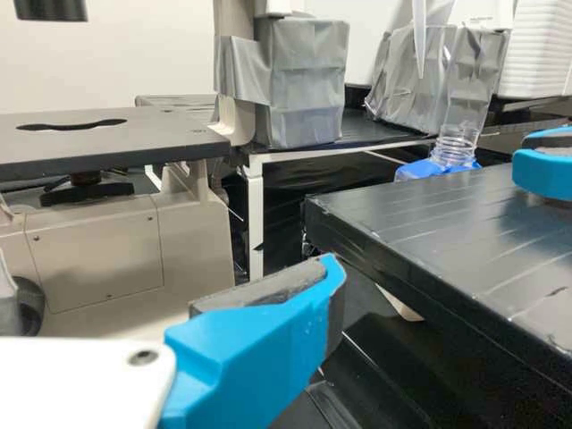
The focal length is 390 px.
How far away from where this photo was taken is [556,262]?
18.8cm

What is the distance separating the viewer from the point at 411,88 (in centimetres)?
44.6

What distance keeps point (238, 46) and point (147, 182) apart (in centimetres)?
48.8

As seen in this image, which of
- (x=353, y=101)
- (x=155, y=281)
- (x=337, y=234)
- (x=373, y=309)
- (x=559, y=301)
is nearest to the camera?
(x=559, y=301)

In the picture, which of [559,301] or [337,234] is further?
[337,234]

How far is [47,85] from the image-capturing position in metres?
0.755

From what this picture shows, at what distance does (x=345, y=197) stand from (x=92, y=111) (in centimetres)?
26.7

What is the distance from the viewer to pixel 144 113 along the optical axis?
37.8 centimetres

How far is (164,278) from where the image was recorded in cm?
33.3

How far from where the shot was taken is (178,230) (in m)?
0.325

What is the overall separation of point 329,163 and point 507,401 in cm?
61.5

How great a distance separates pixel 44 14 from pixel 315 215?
22.4cm

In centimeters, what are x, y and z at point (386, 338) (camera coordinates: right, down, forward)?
(9.0, 11.1, 35.2)

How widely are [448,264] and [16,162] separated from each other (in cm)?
24.3

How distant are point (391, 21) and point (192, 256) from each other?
0.417m

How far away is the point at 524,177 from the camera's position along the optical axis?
0.867 ft

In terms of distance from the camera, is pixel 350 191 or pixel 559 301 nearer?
pixel 559 301

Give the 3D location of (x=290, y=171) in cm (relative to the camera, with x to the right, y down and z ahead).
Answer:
(1.0, -8.8, 78.4)

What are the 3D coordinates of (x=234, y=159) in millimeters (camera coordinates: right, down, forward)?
(-49, -53, 373)

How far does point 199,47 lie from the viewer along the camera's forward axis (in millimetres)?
844

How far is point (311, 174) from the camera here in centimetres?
76.6

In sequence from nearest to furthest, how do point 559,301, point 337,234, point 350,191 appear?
1. point 559,301
2. point 337,234
3. point 350,191

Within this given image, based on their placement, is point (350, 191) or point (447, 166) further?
point (447, 166)
